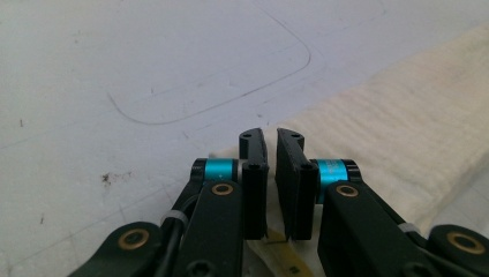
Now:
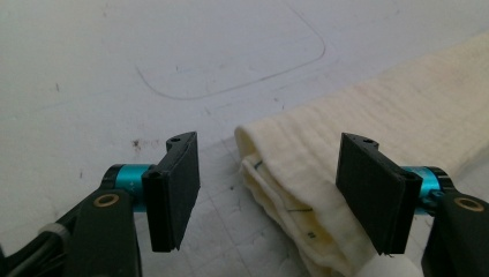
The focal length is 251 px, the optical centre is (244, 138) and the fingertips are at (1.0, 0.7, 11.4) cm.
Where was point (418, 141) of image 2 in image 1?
[411, 150]
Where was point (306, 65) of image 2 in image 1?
[291, 75]
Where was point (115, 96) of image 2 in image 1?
[85, 127]
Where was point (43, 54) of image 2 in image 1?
[7, 89]
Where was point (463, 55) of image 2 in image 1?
[458, 50]
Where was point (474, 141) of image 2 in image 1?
[475, 146]
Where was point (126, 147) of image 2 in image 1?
[94, 183]
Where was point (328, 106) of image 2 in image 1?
[309, 121]
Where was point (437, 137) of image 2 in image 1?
[433, 144]
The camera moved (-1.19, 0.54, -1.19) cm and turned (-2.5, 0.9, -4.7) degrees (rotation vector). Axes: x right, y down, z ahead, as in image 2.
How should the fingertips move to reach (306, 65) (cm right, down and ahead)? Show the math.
Same point in image 1: (291, 75)
Lens distortion: small
With the camera's turn undone = (291, 75) rotated by (2.5, -0.9, 4.7) degrees = (293, 67)
Shift in x = 293 - 306 = -13 px
Pixels from centre = 293 - 244 = 49 px
Depth = (focal length × move right - pixels from centre × move ahead) / shift = (251 × (-1.19) - 49 × (-1.19)) / (-13) = (-298.69 - (-58.31)) / (-13) = -240.38 / (-13) = 18.5 cm
Right of the camera = (x - centre x) × depth / focal length = (306 - 244) × 18.5 / 251 = 4.6 cm
Down from the camera = (y - centre y) × depth / focal length = (65 - 138) × 18.5 / 251 = -5.4 cm
From the fingertips = (right, down, depth) - fingertips = (4.6, -5.4, 18.5) - (1.0, 0.7, 11.4) = (3.6, -6.1, 7.1) cm
Would the fingertips close on that exact spot? no
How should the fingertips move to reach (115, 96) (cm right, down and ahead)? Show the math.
Same point in image 1: (85, 127)
Lens distortion: small
With the camera's turn undone = (85, 127) rotated by (2.5, -0.9, 4.7) degrees = (81, 102)
Shift in x = 81 - 115 = -34 px
Pixels from centre = 81 - 244 = -163 px
Depth = (focal length × move right - pixels from centre × move ahead) / shift = (251 × (-1.19) - (-163) × (-1.19)) / (-34) = (-298.69 - 193.97) / (-34) = -492.66 / (-34) = 14.5 cm
Right of the camera = (x - centre x) × depth / focal length = (115 - 244) × 14.5 / 251 = -7.5 cm
Down from the camera = (y - centre y) × depth / focal length = (96 - 138) × 14.5 / 251 = -2.4 cm
From the fingertips = (right, down, depth) - fingertips = (-7.5, -2.4, 14.5) - (1.0, 0.7, 11.4) = (-8.5, -3.1, 3.1) cm
Would the fingertips close on that exact spot? no
